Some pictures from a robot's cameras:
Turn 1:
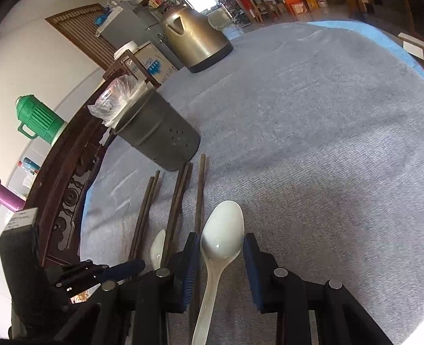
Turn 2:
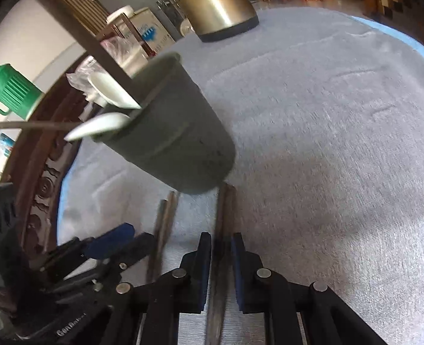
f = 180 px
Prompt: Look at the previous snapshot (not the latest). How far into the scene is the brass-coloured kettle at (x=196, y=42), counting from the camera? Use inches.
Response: 16.2 inches or so.

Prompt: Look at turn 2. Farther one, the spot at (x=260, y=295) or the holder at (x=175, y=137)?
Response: The farther one is the holder at (x=175, y=137).

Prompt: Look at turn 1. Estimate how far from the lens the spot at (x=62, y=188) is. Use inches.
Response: I'd say 17.5 inches.

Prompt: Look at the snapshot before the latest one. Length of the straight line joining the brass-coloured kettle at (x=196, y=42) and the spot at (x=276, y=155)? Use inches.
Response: About 16.7 inches.

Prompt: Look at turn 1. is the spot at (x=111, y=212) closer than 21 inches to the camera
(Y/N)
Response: Y.

